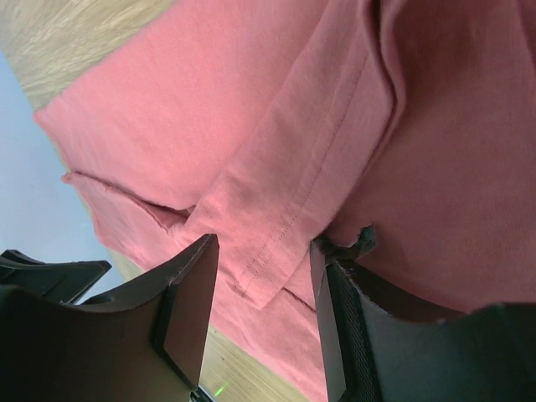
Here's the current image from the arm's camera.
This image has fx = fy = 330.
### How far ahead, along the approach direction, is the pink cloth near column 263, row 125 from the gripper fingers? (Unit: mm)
roughly 27 millimetres

